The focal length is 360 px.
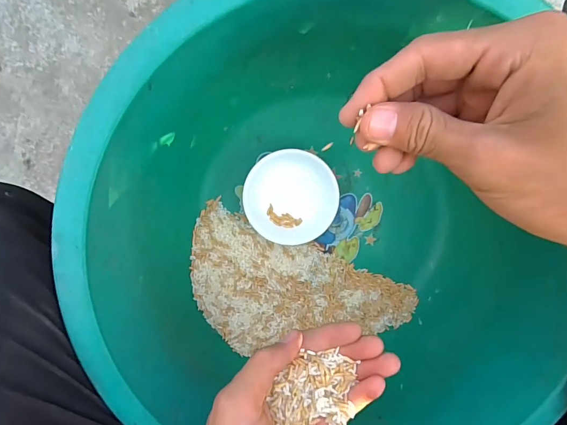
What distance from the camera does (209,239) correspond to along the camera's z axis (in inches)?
13.82

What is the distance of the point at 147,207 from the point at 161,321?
91mm

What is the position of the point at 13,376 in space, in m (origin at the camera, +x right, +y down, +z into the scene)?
(-0.138, 0.084, 0.186)

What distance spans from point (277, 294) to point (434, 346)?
6.13 inches

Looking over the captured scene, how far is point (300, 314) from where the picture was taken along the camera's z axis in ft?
1.196

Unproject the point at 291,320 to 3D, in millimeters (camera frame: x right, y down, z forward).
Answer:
(8, 109, 362)

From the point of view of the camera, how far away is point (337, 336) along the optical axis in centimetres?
23.8

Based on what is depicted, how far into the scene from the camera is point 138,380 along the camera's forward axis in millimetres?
234

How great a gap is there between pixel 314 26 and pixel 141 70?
12.0 cm

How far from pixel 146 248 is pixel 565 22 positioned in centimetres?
27.4

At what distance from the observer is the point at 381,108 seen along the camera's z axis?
0.524ft

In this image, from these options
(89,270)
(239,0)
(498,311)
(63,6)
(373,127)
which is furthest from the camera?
(63,6)

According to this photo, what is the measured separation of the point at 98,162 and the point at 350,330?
0.183 m

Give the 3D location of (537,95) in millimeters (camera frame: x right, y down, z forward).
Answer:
(92, -42, 130)

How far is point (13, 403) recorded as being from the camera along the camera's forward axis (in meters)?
0.187

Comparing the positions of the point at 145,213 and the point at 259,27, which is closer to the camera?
the point at 259,27

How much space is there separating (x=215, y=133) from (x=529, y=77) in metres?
0.251

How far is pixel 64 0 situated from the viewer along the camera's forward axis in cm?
62.5

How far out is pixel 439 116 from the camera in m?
0.157

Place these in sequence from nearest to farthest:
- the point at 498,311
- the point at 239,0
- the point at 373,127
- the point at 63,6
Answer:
the point at 373,127 → the point at 239,0 → the point at 498,311 → the point at 63,6

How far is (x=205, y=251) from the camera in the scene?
34.9 centimetres

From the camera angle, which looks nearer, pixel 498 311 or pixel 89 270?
pixel 89 270

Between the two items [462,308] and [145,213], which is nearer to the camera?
[145,213]
